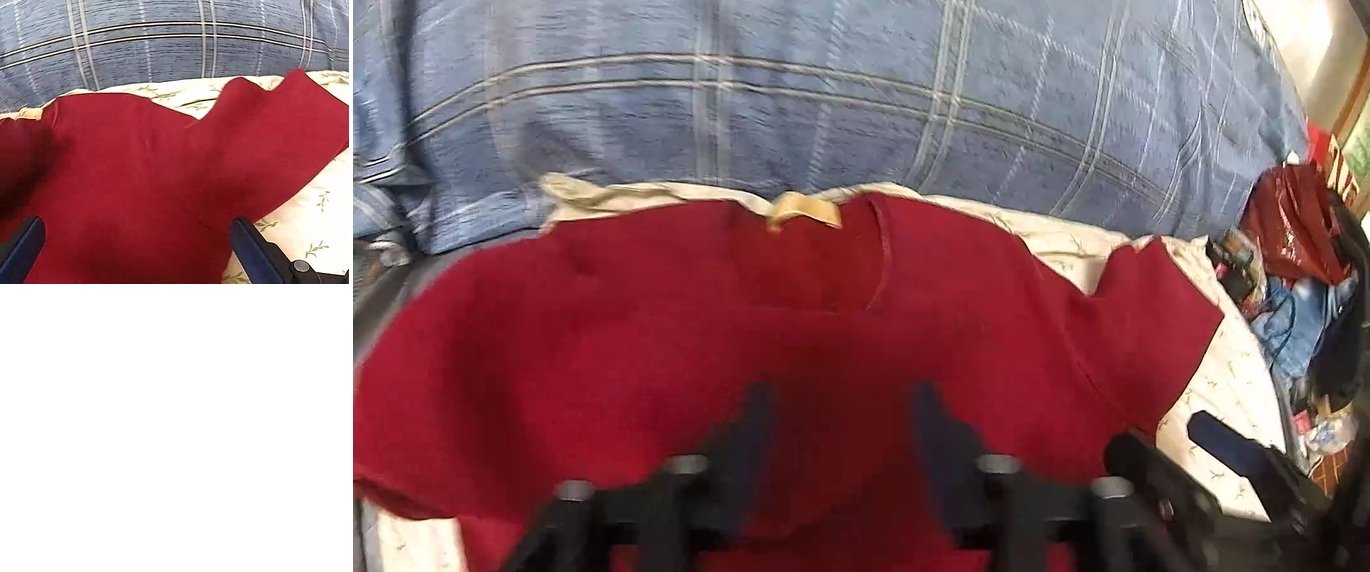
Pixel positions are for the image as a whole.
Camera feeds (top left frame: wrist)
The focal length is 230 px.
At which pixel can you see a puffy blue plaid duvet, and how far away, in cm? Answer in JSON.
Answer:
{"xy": [131, 7], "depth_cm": 22.8}

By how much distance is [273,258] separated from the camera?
76mm

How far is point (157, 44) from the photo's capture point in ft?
0.854

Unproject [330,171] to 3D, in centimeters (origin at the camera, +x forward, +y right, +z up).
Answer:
(20.9, 17.4, -2.9)

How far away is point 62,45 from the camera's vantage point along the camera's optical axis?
23.2cm

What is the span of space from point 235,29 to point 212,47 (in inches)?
1.55

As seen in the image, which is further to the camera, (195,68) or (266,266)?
(195,68)

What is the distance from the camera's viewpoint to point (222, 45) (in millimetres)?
275

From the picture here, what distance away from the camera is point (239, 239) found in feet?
0.330

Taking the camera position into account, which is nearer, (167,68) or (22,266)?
(22,266)

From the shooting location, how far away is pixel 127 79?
288mm

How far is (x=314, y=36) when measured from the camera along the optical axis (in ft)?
0.867

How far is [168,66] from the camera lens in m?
0.286

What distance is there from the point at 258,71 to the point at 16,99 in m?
0.346

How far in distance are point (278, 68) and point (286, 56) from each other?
0.076 feet

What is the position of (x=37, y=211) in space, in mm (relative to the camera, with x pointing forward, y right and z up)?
(161, -113, -59)

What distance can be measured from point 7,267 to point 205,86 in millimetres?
287

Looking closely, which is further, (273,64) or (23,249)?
(273,64)
